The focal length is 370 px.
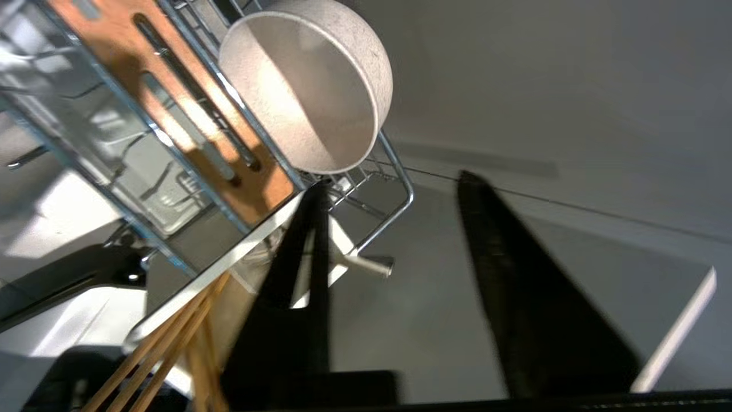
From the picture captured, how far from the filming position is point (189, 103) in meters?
0.229

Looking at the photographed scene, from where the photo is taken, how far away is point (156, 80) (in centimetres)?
21.9

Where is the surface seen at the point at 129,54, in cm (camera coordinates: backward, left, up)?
(-21.1, 13.5, 9.0)

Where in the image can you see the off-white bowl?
[311, 86]

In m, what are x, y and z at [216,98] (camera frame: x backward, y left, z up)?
(-0.234, 0.094, 0.071)

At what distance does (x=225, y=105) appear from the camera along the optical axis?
0.777 ft

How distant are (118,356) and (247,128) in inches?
20.91

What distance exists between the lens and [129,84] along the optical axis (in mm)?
215

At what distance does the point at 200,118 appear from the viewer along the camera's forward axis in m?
0.234

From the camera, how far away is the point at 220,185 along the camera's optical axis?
0.248 meters

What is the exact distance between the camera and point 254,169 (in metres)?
0.257

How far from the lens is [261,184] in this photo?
26.1 centimetres
